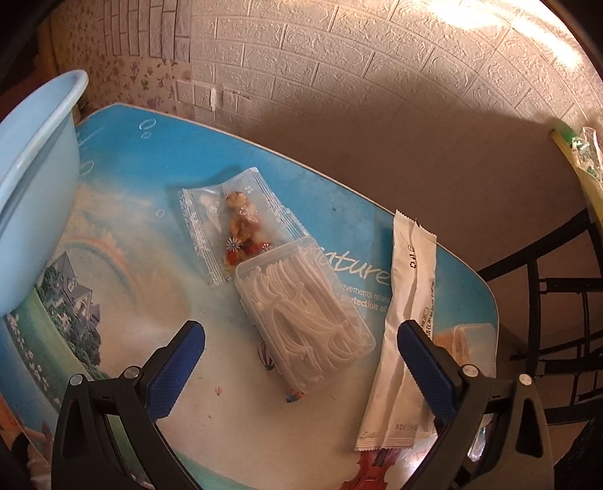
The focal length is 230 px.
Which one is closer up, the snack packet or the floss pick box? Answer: floss pick box
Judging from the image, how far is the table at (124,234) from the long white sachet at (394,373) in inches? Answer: 8.3
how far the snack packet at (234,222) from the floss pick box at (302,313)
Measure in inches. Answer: 2.9
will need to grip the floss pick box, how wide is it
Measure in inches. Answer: 2.1
